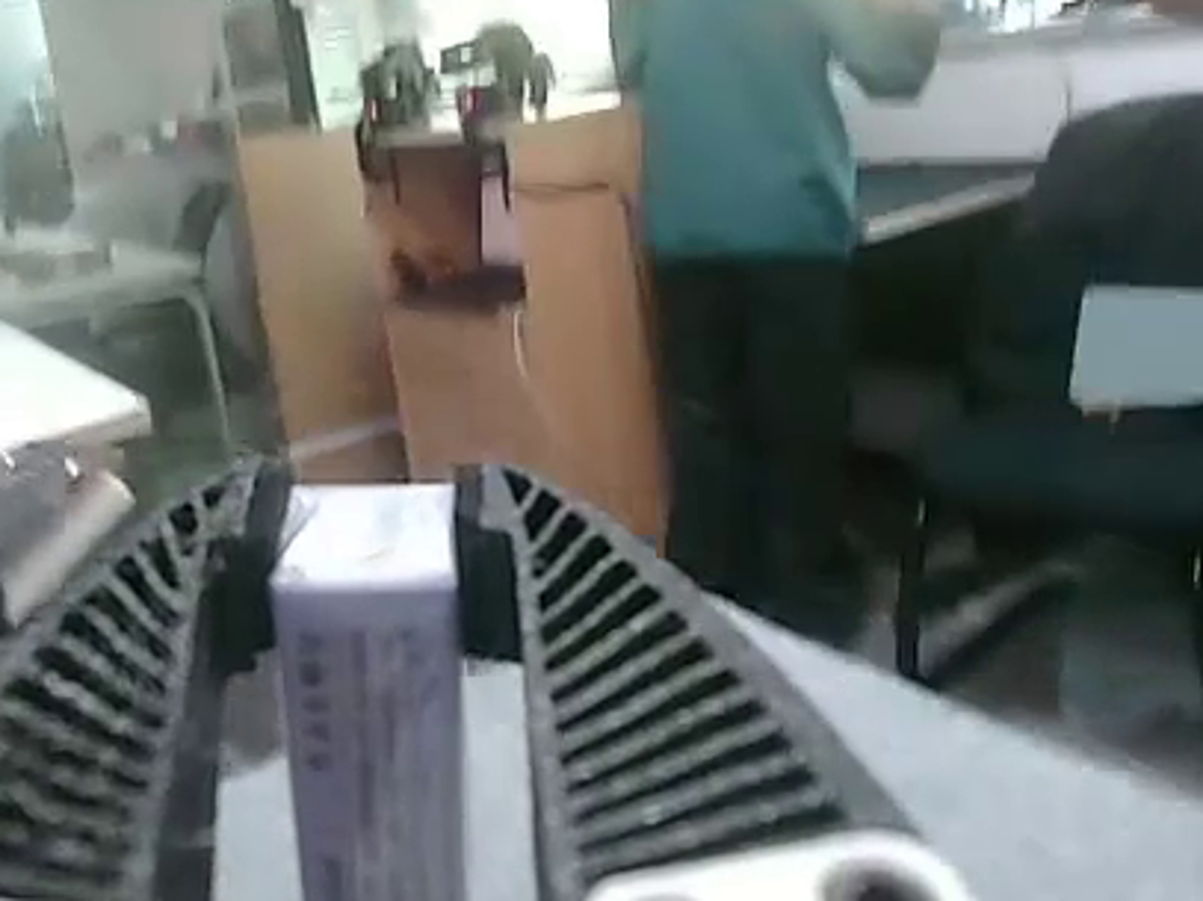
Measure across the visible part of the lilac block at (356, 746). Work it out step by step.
Actual size ≈ 1.6 cm
Opposite edges: (287, 750), (462, 741)
Apparent size = √((462 - 287)² + (750 - 741)²) = 175 px
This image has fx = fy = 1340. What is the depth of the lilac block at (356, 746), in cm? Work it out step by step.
Distance = focal length · actual size / apparent size = 1340 · 1.6 / 175 = 12.3 cm
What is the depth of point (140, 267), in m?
2.50
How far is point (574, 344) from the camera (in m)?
2.05
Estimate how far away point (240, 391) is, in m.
2.59
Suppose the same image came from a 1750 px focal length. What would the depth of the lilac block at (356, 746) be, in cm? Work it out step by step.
Distance = focal length · actual size / apparent size = 1750 · 1.6 / 175 = 16.0 cm
